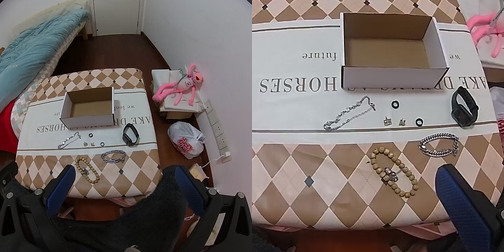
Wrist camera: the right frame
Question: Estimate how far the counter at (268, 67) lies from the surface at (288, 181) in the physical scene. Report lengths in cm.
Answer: roughly 21.8 centimeters

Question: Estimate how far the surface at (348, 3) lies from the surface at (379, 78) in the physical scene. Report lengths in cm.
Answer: roughly 22.9 centimeters

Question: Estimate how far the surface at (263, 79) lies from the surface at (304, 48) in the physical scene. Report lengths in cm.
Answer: roughly 10.1 centimeters

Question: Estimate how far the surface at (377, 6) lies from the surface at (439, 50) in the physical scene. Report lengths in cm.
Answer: roughly 19.9 centimeters

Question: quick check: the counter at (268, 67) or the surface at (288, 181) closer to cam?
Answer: The surface at (288, 181) is nearer the lens.

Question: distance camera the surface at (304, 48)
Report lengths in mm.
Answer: I'd estimate 421 millimeters.

